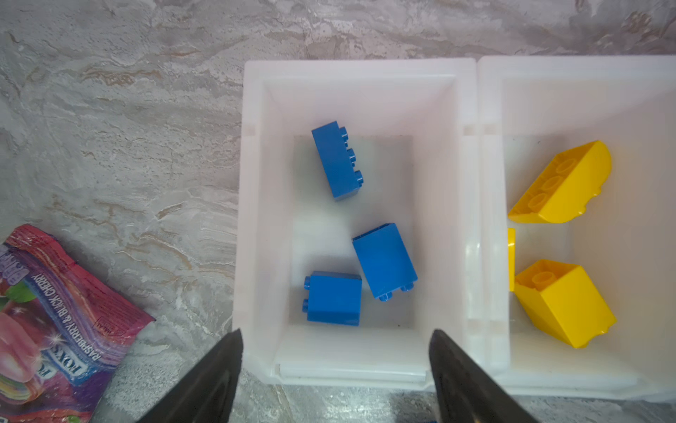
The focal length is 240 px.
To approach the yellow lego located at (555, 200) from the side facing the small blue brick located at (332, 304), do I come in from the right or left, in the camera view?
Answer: left
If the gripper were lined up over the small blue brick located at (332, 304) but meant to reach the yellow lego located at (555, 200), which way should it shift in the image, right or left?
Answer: right
